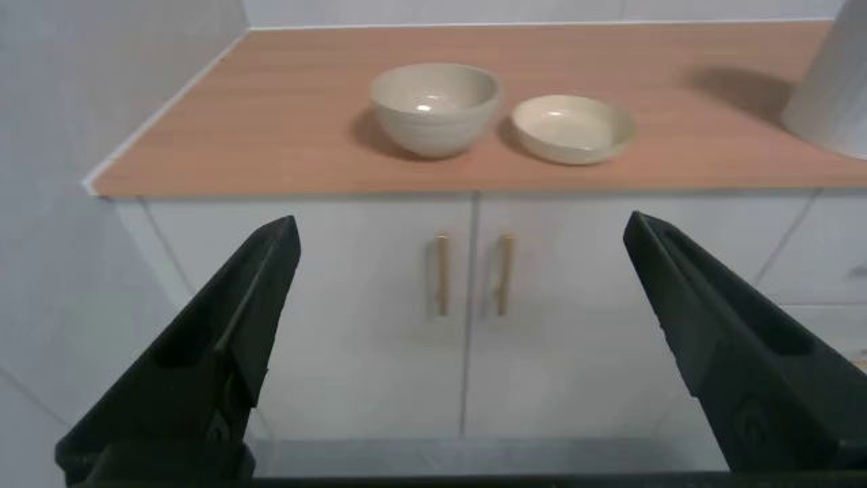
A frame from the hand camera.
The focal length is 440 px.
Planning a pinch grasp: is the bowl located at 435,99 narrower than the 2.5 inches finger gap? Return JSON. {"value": false}
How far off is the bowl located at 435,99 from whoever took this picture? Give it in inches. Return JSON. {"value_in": 20.8}
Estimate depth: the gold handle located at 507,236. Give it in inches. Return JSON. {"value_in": 20.9}
